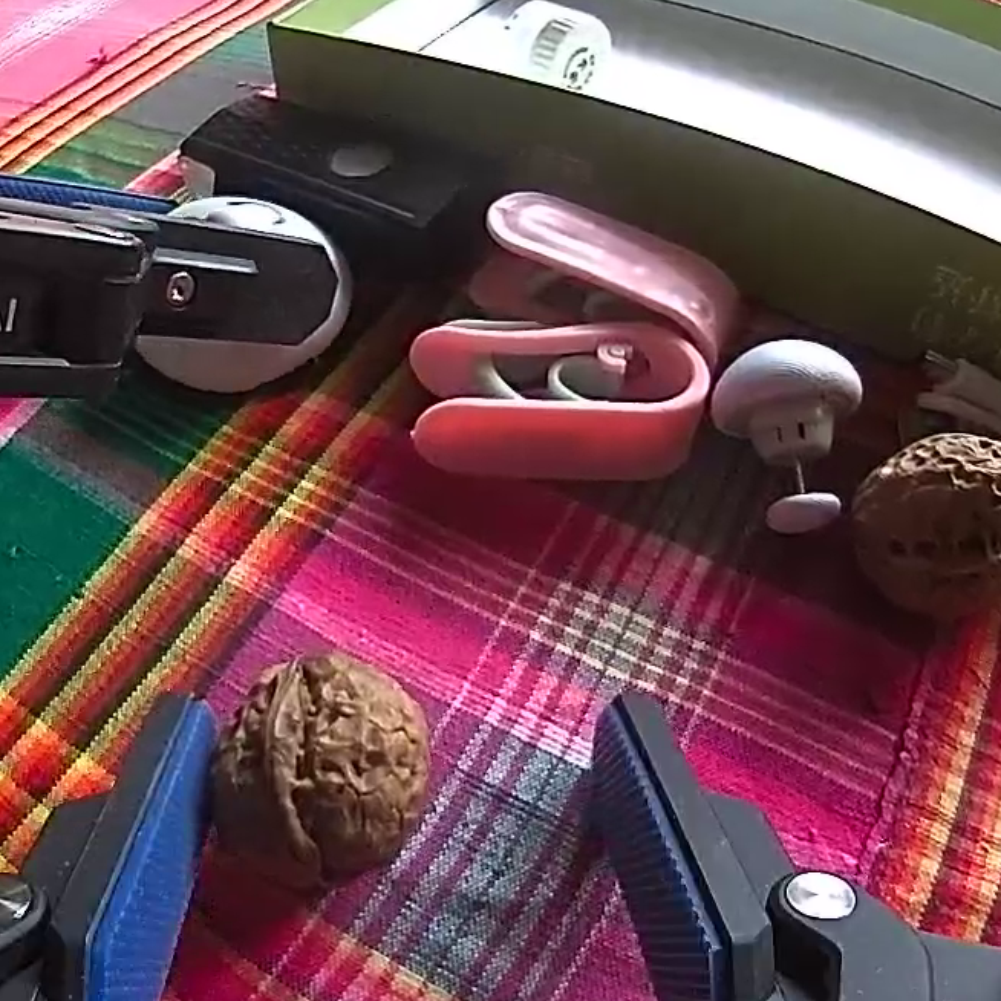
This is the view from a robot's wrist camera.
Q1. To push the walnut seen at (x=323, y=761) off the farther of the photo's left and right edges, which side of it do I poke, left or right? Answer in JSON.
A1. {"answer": "left"}

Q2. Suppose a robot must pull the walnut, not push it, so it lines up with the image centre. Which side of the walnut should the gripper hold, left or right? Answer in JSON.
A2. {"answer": "right"}

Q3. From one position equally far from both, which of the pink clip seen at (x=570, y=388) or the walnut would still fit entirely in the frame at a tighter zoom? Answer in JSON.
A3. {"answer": "the walnut"}

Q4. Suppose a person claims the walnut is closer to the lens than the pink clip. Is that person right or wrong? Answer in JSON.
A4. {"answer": "right"}

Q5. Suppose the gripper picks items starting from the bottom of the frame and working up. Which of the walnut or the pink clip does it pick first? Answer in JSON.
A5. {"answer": "the walnut"}

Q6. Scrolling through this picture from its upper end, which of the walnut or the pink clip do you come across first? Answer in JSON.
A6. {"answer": "the pink clip"}

